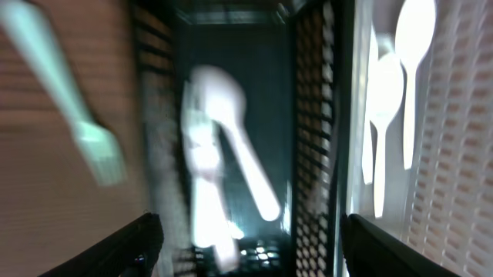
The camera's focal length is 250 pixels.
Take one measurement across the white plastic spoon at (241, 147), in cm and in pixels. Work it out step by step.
True size: about 15.8 cm
Edge pixels: (209, 66), (270, 220)
Apparent size = sqrt((270 - 209)^2 + (220 - 66)^2) = 166 px
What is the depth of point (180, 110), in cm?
21.6
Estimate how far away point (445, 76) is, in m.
0.23
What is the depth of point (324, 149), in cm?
17.7
